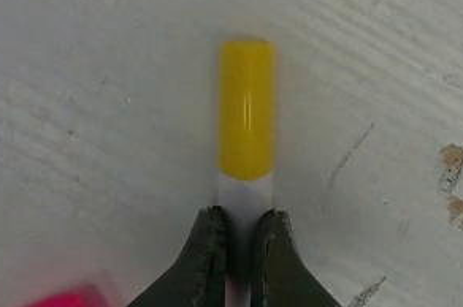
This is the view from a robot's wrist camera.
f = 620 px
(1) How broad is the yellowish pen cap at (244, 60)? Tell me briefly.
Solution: 0.012m or so.
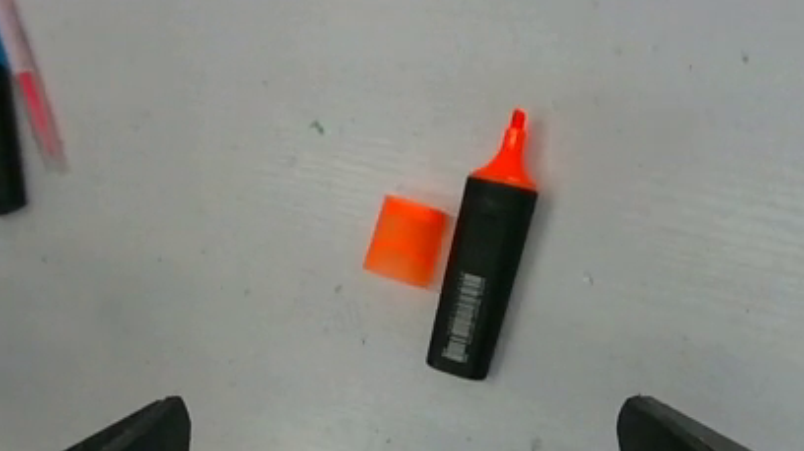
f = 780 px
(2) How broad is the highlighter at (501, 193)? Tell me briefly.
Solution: 0.025m or so.
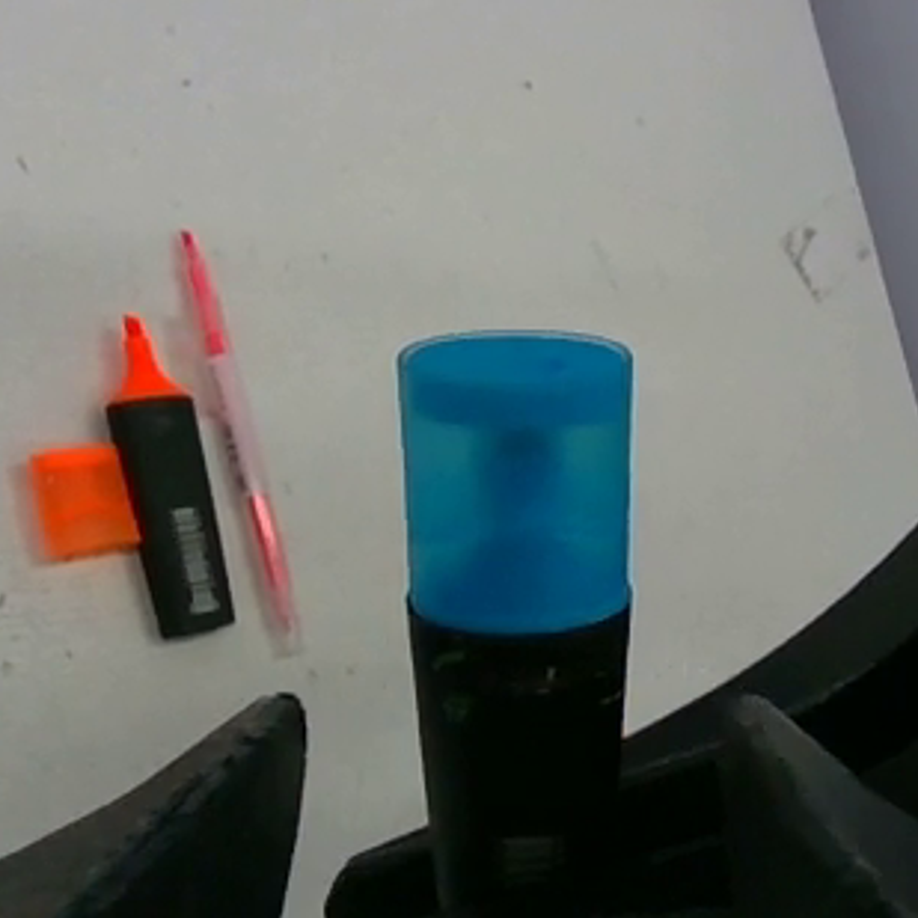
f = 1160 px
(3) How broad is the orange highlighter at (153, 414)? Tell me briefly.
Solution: 0.025m or so.
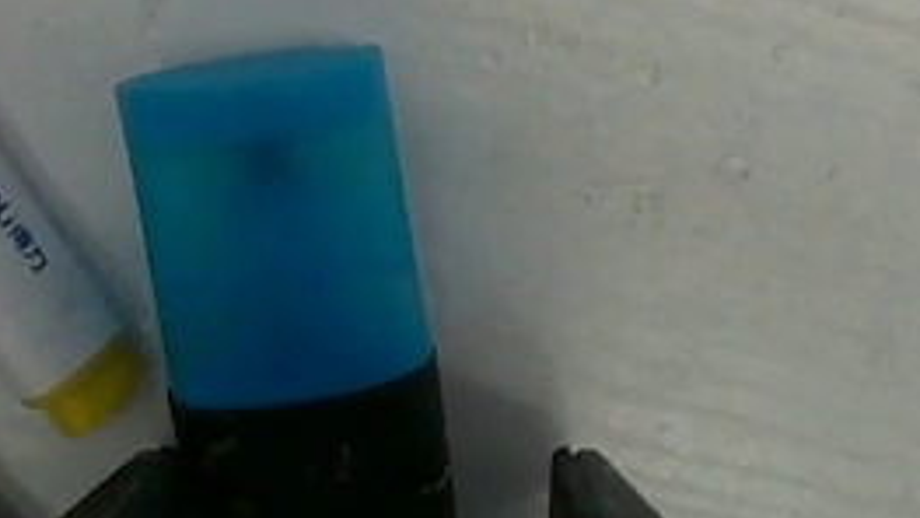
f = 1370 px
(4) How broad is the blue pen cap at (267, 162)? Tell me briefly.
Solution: 0.025m or so.
